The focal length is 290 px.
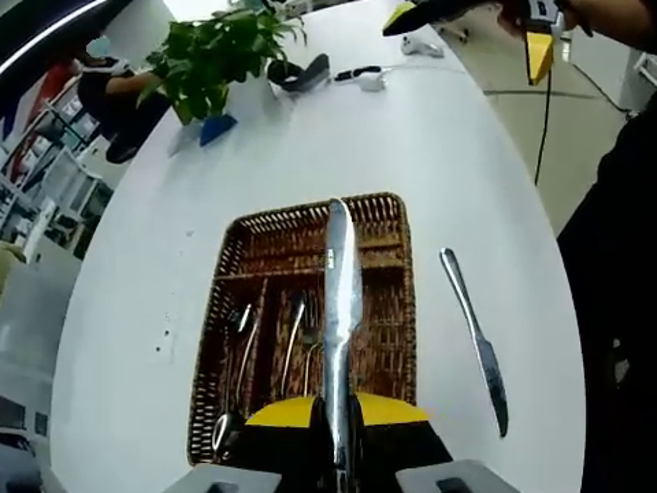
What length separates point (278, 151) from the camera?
55.7 centimetres

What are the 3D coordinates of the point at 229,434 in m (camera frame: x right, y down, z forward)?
(-0.121, 0.225, 0.280)

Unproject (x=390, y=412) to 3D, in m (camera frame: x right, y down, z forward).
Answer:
(0.022, 0.056, 0.086)

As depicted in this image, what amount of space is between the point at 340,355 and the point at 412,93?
57.8 cm

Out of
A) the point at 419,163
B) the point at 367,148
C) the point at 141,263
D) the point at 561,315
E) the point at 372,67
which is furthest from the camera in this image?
the point at 372,67

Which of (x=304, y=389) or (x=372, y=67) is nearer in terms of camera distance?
(x=304, y=389)

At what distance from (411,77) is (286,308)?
1.864 feet

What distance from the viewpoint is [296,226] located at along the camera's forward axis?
41.2cm

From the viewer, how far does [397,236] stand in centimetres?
36.0

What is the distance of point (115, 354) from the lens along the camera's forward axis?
0.44 m

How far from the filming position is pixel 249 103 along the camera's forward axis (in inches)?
25.34

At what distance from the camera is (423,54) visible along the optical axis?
0.62 meters

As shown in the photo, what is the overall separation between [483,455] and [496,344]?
11.9 cm

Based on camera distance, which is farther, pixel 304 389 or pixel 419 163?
pixel 419 163

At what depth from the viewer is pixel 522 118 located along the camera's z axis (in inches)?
51.21

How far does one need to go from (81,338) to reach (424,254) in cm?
81.7

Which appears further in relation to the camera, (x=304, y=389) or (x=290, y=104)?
(x=290, y=104)

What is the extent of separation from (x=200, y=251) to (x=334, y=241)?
415 mm

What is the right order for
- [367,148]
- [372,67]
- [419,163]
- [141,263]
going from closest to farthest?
[419,163] < [367,148] < [141,263] < [372,67]

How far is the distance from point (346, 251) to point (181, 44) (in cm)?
66.2

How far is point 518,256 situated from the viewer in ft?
0.97

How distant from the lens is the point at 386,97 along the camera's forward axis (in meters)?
0.54

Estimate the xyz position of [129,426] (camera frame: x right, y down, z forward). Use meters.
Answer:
(-0.355, 0.308, 0.345)
